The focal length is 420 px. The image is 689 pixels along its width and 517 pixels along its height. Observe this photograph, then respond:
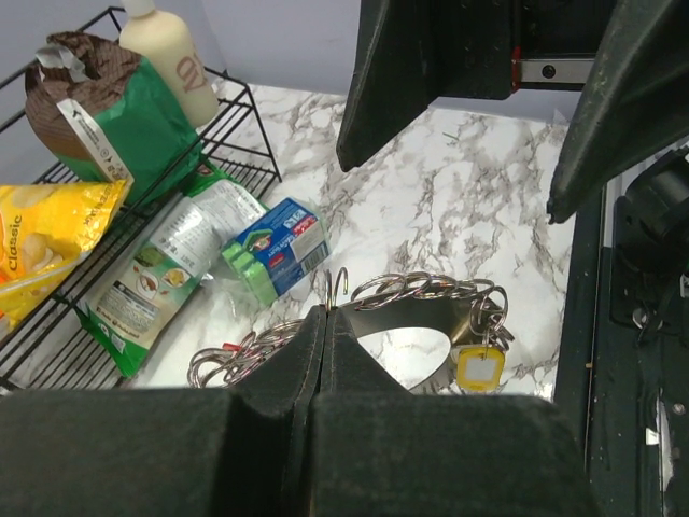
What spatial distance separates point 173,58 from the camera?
46.7 cm

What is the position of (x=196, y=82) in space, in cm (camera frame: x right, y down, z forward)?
(-18.1, -21.7, 50.3)

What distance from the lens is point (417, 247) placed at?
57.2 cm

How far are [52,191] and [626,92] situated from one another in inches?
18.90

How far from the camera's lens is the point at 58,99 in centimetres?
36.2

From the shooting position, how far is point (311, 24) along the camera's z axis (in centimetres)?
75.2

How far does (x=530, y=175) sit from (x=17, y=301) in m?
0.636

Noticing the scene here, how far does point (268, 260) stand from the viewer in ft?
1.620

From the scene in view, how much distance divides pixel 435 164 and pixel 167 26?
0.404 m

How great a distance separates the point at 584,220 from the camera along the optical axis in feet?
1.860

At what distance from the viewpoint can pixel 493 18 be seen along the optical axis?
7.07 inches

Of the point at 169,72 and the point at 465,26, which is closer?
the point at 465,26

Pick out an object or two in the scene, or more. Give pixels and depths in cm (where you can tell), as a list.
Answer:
- rings [422, 287]
- blue-green pack [277, 248]: 50.3 cm

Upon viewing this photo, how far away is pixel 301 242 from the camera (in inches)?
20.36

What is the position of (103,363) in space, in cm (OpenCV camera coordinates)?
(-30.0, 12.3, 51.5)

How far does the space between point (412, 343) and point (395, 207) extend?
0.213m

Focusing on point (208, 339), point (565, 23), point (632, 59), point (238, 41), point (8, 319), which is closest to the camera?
point (632, 59)

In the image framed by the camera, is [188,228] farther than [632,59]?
Yes
